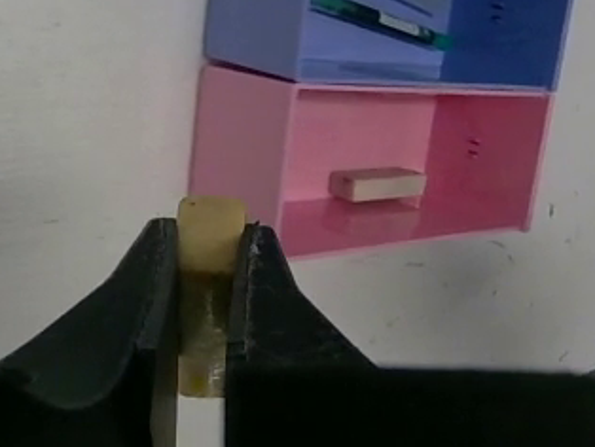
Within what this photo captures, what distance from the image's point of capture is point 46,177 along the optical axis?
30.8 cm

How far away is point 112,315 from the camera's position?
0.095 meters

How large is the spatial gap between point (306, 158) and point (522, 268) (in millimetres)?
233

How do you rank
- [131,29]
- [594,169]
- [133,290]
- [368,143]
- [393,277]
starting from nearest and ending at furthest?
1. [133,290]
2. [131,29]
3. [368,143]
4. [393,277]
5. [594,169]

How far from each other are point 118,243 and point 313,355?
269 mm

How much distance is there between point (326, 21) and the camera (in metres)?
0.370

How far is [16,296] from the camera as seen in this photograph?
316mm

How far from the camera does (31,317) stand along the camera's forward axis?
1.059 feet

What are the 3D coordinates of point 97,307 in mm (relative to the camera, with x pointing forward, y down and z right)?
(98, 11, -26)

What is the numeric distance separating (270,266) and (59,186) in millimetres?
219

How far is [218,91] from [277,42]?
0.048 metres

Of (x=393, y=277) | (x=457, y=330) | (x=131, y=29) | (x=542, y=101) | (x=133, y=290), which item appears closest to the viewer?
(x=133, y=290)

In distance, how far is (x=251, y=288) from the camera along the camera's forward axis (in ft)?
0.349

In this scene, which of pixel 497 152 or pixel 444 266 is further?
pixel 444 266

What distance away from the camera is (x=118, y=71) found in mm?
314

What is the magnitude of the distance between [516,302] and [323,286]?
194 millimetres

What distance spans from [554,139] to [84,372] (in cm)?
50.1

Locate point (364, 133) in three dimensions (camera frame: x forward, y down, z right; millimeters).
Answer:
(410, -50, 37)

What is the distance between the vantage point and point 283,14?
28.7 centimetres

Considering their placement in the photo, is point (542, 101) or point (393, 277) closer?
point (542, 101)

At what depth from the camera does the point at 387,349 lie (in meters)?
0.484

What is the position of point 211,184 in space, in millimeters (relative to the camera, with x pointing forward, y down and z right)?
(339, -18, -40)

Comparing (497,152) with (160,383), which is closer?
(160,383)
